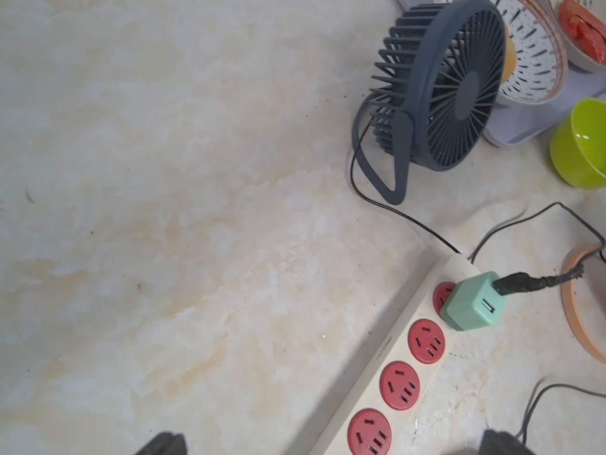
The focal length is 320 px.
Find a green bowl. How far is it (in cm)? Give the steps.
Position in the image: (594, 146)
Endpoints: (582, 99), (602, 187)
Size in pixels = √((602 − 582)² + (187 − 99)²) = 90 px
Real size ≈ 11.3 cm
Distance = focal length × real size / size in pixels = 320 × 11.3 / 90 = 40.2 cm
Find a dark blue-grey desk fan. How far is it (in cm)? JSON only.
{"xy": [443, 82], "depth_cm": 26.0}
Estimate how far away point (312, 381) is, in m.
0.272
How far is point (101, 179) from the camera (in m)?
0.266
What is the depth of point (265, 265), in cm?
28.5
